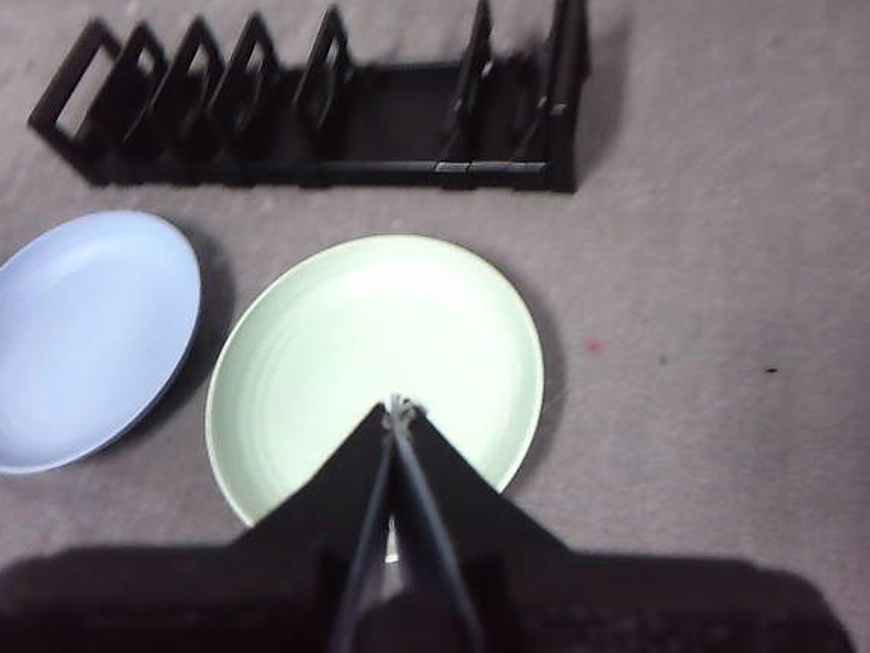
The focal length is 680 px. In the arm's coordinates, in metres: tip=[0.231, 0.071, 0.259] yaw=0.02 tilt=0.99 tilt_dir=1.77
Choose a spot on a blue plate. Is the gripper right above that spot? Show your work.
Blue plate: pixel (68, 337)
Spot straight below the gripper: (524, 623)
Error right in the picture ≈ -0.311 m
Error up in the picture ≈ 0.196 m
Picture right, in the arm's axes = (cos(yaw), sin(yaw)) = (cos(0.02), sin(0.02)) = (1.000, 0.020)
Picture up, in the arm's axes = (-sin(yaw), cos(yaw)) = (-0.020, 1.000)
Move = error right * picture right + error up * picture up = -0.311 * (1.000, 0.020) + 0.196 * (-0.020, 1.000) = (-0.315, 0.190) m
Target = tip + move = (0.231, 0.071) + (-0.315, 0.190) = (-0.084, 0.261) m
Length of the move = sqrt((-0.315)^2 + 0.190^2) = 0.368 m
Lined up (within 0.02 m)? 0.368 >= 0.02, so no
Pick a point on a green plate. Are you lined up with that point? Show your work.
Green plate: pixel (376, 365)
Spot straight below the gripper: (524, 623)
Error right in the picture ≈ -0.077 m
Error up in the picture ≈ 0.146 m
Picture right, in the arm's axes = (cos(yaw), sin(yaw)) = (cos(0.02), sin(0.02)) = (1.000, 0.020)
Picture up, in the arm's axes = (-sin(yaw), cos(yaw)) = (-0.020, 1.000)
Move = error right * picture right + error up * picture up = -0.077 * (1.000, 0.020) + 0.146 * (-0.020, 1.000) = (-0.080, 0.144) m
Target = tip + move = (0.231, 0.071) + (-0.080, 0.144) = (0.151, 0.215) m
Length of the move = sqrt((-0.080)^2 + 0.144^2) = 0.165 m
Lined up (within 0.02 m)? 0.165 >= 0.02, so no
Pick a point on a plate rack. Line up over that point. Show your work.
Plate rack: pixel (322, 94)
Spot straight below the gripper: (524, 623)
Error right in the picture ≈ -0.120 m
Error up in the picture ≈ 0.371 m
Picture right, in the arm's axes = (cos(yaw), sin(yaw)) = (cos(0.02), sin(0.02)) = (1.000, 0.020)
Picture up, in the arm's axes = (-sin(yaw), cos(yaw)) = (-0.020, 1.000)
Move = error right * picture right + error up * picture up = -0.120 * (1.000, 0.020) + 0.371 * (-0.020, 1.000) = (-0.127, 0.369) m
Target = tip + move = (0.231, 0.071) + (-0.127, 0.369) = (0.104, 0.440) m
Length of the move = sqrt((-0.127)^2 + 0.369^2) = 0.390 m
Lined up to begin with (within 0.02 m)? 0.390 >= 0.02, so no
